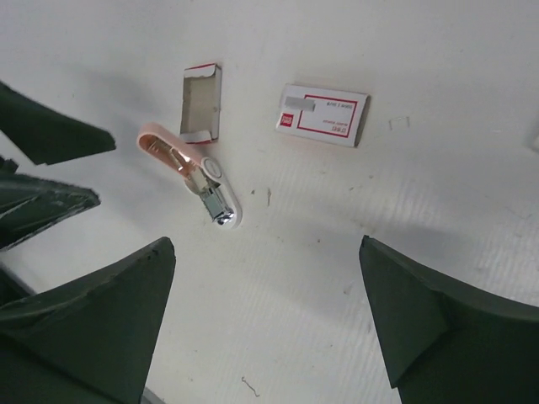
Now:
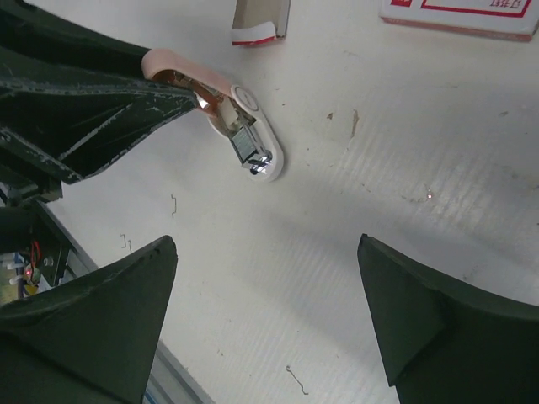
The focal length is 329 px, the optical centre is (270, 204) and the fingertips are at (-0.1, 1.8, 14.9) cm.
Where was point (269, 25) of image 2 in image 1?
[206, 132]
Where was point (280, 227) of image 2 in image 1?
[234, 269]
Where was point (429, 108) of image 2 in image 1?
[311, 187]
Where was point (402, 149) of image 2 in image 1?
[299, 212]
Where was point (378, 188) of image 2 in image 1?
[288, 239]
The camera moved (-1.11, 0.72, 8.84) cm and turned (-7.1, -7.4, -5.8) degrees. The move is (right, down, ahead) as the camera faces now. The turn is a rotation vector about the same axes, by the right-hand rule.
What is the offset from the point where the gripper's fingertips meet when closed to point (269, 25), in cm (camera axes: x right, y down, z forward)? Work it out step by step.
Same point in image 1: (206, 132)
Lens distortion: small
Corrected for the turn = (206, 132) rotated by (7.1, 7.4, 5.8) degrees = (258, 85)
Parallax in y = 85 − 25 = 60 px
Pixels from centre = 85 − 204 = -119 px
Depth = (focal length × move down − pixels from centre × move ahead) / parallax = (329 × 0.72 − (-119) × 8.84) / 60 = (236.88 − (-1051.96)) / 60 = 1288.84 / 60 = 21.5 cm
Right of the camera = (x − centre x) × depth / focal length = (269 − 270) × 21.5 / 329 = -0.1 cm
Down from the camera = (y − centre y) × depth / focal length = (25 − 204) × 21.5 / 329 = -11.7 cm
From the fingertips = (right, down, depth) − fingertips = (-0.1, -11.7, 21.5) − (-0.1, 1.8, 14.9) = (0.0, -13.5, 6.6) cm
Between the fingers? no
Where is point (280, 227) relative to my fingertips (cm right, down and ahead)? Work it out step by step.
Same point in image 1: (234, 269)
Lens distortion: too large to triangulate
Depth ≈ 21.7 cm
Right of the camera = (x − centre x) × depth / focal length = (280 − 270) × 21.7 / 329 = 0.7 cm
Down from the camera = (y − centre y) × depth / focal length = (227 − 204) × 21.7 / 329 = 1.5 cm
From the fingertips = (right, down, depth) − fingertips = (0.7, 1.5, 21.7) − (-0.1, 1.8, 14.9) = (0.8, -0.3, 6.8) cm
Between the fingers? no
